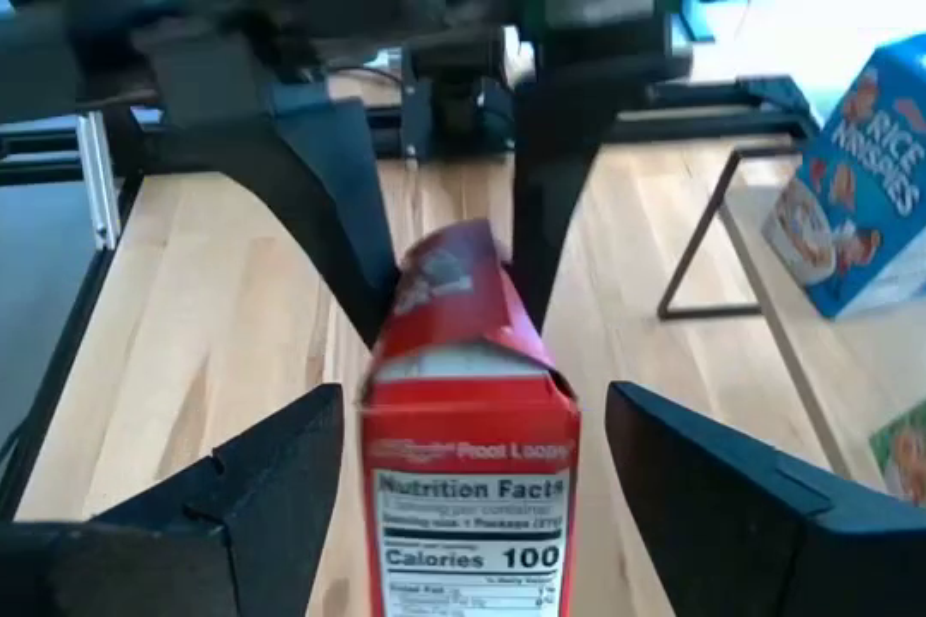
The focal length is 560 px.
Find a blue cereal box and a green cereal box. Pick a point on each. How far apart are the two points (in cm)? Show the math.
Blue cereal box: at (866, 225), depth: about 26.6 cm
Green cereal box: at (919, 446), depth: about 23.5 cm
Gap in the image plane: about 9.9 cm
Depth gap = 26.6 - 23.5 = 3.1 cm
Total distance = sqrt(gap in the image plane^2 + depth gap^2) = sqrt(9.9^2 + 3.1^2) = 10.4 cm
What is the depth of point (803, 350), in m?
0.296
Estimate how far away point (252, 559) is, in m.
0.066
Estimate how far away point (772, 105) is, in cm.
61.6
